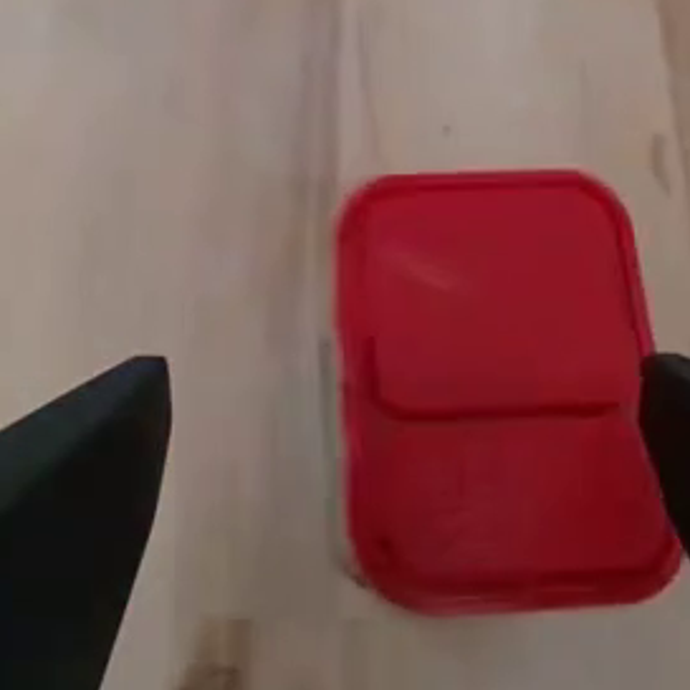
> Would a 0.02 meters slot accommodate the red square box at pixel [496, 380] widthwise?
nope
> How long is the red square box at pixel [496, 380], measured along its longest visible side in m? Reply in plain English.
Estimated 0.065 meters.
